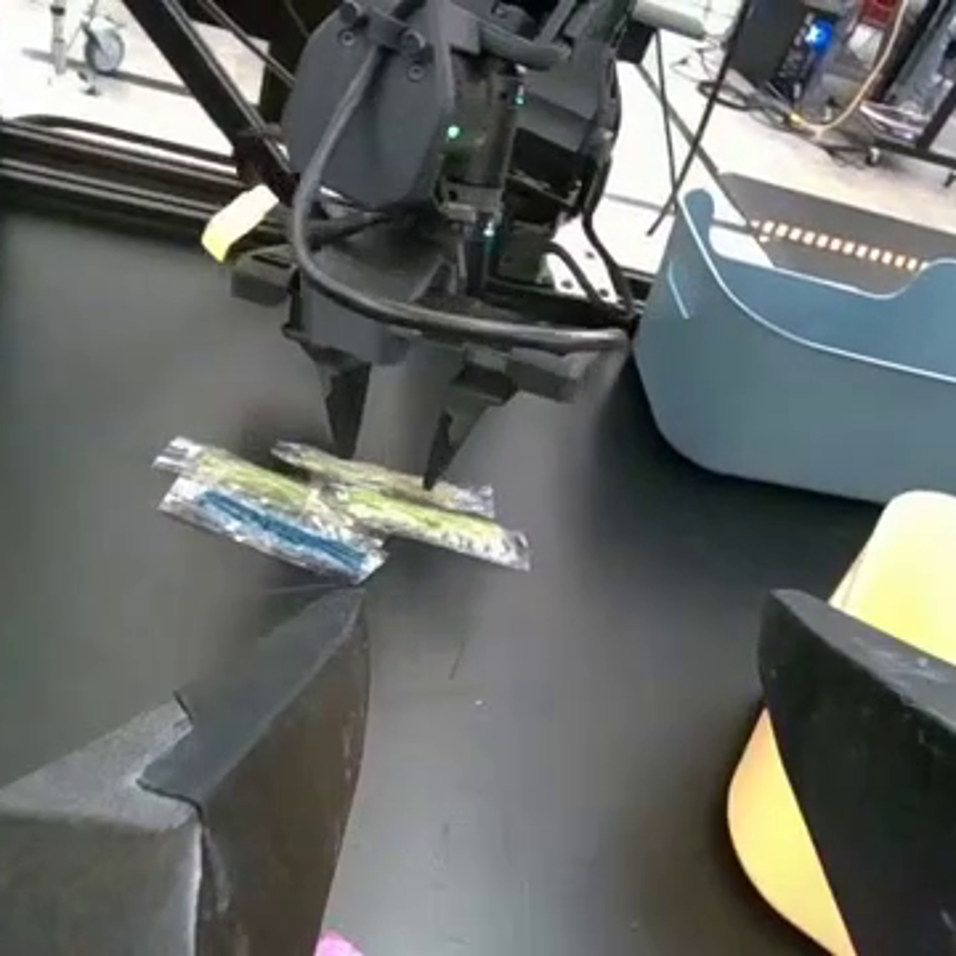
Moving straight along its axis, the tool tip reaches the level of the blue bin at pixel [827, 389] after 39cm.
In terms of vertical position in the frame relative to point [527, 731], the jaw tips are further up.
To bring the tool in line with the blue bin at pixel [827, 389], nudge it right.
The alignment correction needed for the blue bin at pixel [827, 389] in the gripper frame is 19cm to the right and 7cm down.
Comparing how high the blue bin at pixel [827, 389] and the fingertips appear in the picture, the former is higher.
